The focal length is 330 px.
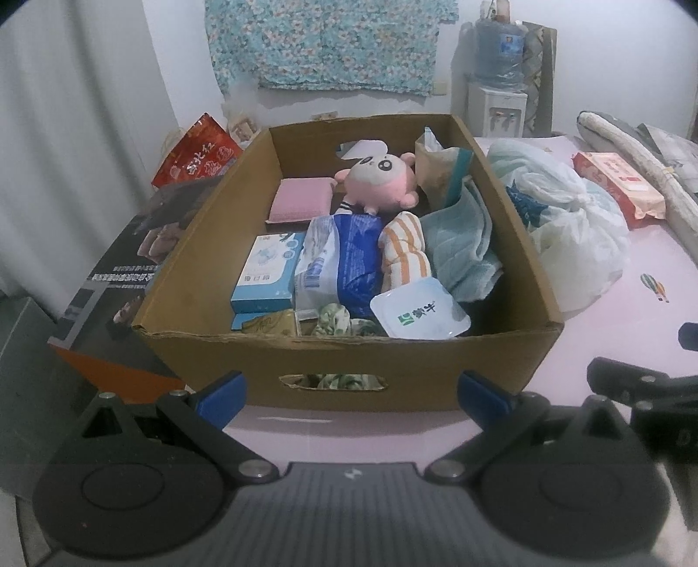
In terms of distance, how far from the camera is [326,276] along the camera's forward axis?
0.31 metres

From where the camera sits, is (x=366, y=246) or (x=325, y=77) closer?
(x=366, y=246)

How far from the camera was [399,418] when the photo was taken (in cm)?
26.0

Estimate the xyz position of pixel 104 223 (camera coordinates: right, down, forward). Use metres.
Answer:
(-1.065, -0.319, 1.077)

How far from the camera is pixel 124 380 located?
41.3cm

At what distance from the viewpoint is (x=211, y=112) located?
1.45 metres

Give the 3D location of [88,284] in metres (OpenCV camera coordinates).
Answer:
(-0.558, -0.028, 0.522)

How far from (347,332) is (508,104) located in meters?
1.76

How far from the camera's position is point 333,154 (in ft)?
1.56

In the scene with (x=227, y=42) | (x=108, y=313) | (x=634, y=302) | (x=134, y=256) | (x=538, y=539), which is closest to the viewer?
(x=538, y=539)

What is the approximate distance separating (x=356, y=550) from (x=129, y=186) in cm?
169.7

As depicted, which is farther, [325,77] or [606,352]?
[325,77]

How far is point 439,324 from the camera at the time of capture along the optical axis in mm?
243

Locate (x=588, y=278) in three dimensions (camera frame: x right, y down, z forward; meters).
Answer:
(0.237, -0.019, 0.267)

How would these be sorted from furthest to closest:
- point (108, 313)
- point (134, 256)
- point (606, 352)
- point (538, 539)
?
point (134, 256)
point (108, 313)
point (606, 352)
point (538, 539)

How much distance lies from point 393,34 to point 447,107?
56.3 centimetres

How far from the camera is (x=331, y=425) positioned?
26.2cm

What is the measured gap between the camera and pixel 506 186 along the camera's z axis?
0.30 metres

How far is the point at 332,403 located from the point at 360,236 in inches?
7.00

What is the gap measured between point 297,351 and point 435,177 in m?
0.28

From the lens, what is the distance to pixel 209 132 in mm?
1242

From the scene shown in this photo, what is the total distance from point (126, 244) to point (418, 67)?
5.553 feet

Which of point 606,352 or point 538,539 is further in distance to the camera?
point 606,352
